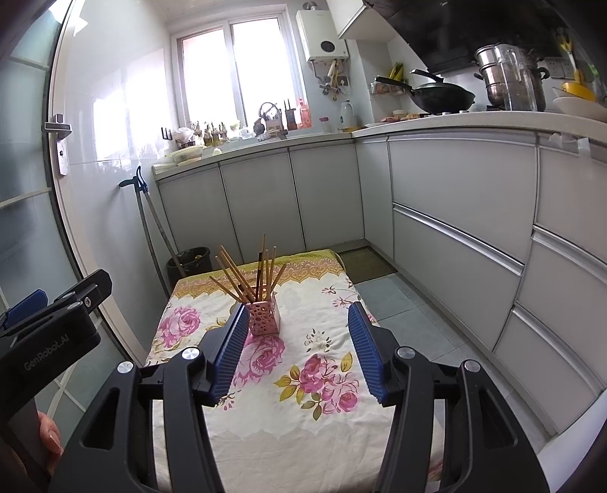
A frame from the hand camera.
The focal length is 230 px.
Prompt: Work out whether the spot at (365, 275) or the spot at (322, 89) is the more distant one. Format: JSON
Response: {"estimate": "spot at (322, 89)"}

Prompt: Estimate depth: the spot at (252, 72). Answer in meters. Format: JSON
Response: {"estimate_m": 1.58}

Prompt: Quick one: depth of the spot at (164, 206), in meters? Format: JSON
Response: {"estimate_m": 1.24}

